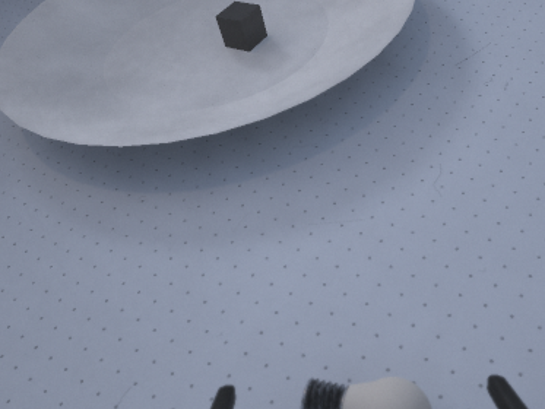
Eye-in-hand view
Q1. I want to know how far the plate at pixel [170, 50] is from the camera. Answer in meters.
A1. 0.308

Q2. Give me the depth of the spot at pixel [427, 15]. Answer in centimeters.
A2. 28.3

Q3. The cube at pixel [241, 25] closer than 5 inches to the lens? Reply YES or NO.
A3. NO

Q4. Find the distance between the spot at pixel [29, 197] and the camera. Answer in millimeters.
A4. 246

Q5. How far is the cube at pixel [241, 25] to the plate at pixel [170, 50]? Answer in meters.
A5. 0.055

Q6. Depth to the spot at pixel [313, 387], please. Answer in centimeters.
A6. 13.0

